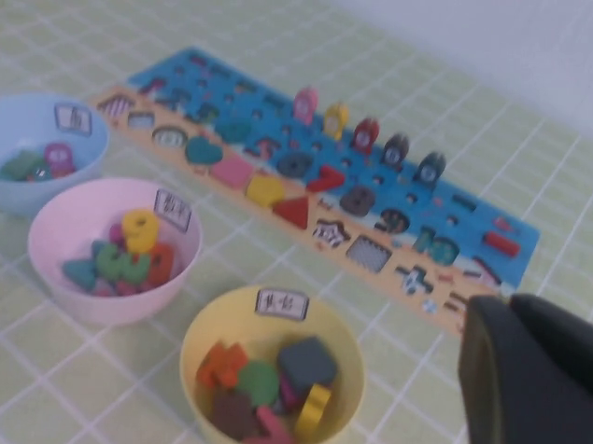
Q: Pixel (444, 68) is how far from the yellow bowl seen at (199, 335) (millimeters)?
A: around 599mm
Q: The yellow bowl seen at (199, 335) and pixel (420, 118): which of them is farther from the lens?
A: pixel (420, 118)
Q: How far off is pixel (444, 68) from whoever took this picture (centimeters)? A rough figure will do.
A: around 82cm
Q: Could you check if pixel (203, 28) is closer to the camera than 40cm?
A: no
